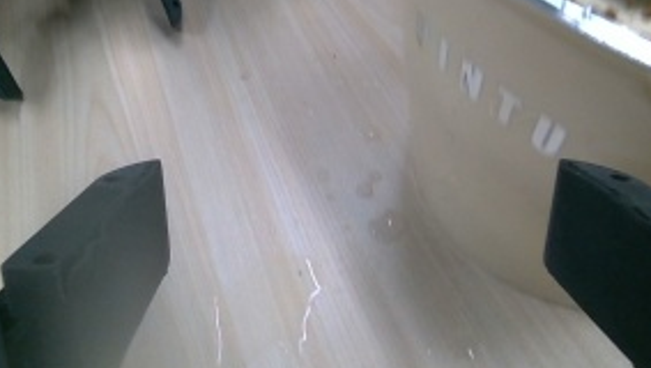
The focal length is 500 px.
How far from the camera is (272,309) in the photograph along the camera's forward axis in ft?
0.649

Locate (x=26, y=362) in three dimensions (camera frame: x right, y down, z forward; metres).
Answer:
(-0.040, 0.024, 0.066)

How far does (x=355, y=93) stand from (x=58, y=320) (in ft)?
0.649

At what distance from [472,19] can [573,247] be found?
0.051m

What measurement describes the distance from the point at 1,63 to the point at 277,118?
0.150 metres

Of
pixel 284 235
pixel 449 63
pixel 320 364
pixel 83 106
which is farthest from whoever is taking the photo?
pixel 83 106

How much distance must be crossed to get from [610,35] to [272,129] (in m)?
0.173

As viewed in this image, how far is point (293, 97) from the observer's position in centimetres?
24.8

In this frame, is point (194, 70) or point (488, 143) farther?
point (194, 70)

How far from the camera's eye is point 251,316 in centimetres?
19.7

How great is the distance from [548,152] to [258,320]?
126 millimetres

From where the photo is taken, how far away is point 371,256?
0.205 meters

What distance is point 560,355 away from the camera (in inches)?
7.12

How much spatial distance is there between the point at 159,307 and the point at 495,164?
0.141 metres

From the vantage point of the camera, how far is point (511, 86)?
0.365 feet

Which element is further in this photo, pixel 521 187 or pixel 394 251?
pixel 394 251

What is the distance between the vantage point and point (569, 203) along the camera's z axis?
9.1 centimetres

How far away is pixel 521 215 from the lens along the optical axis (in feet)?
0.491

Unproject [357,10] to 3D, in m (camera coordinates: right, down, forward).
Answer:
(0.018, -0.096, 0.273)

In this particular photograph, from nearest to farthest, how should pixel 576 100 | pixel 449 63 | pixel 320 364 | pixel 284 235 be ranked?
pixel 576 100
pixel 449 63
pixel 320 364
pixel 284 235

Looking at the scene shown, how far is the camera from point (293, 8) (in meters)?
0.279

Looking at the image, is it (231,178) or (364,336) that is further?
(231,178)

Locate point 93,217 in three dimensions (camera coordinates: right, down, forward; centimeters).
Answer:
(-3.6, 0.5, 7.5)
